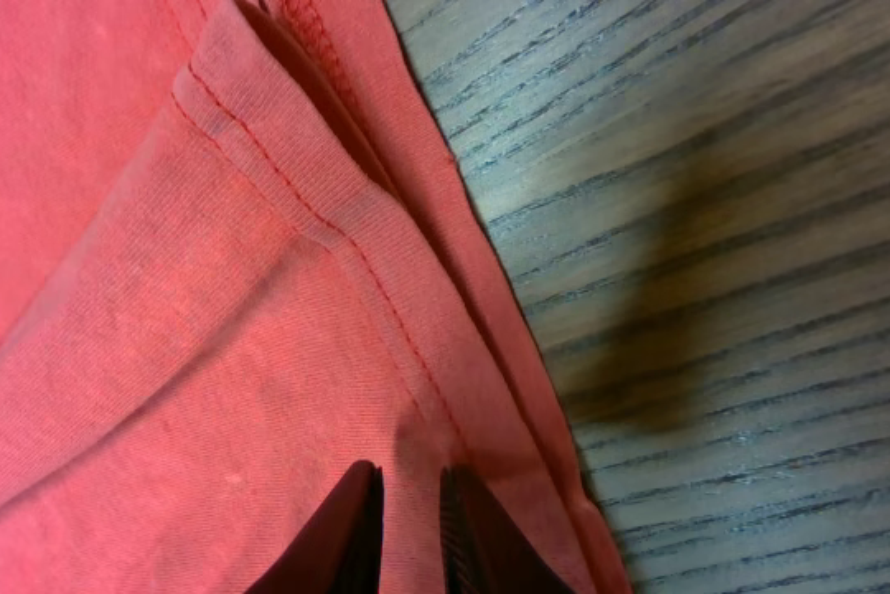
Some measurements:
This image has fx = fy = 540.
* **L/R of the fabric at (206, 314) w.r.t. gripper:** left
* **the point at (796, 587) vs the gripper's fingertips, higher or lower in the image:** lower
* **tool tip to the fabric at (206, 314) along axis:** 0.029 m
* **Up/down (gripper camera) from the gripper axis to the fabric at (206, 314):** up
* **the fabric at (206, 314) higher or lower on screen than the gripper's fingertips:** higher
